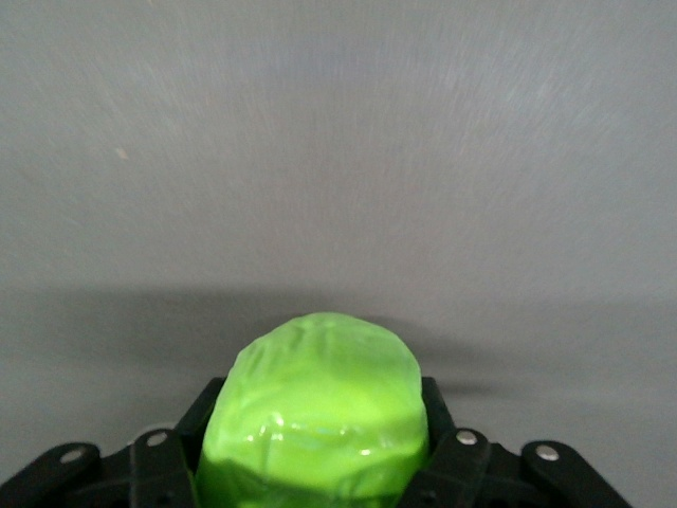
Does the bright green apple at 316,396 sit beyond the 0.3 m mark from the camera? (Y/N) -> N
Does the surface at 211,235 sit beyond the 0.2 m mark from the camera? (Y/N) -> N
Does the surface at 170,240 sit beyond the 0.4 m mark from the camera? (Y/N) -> N
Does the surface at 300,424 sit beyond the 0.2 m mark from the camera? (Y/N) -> N
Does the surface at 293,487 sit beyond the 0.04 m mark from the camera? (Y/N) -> Y
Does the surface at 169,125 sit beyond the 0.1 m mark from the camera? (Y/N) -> Y
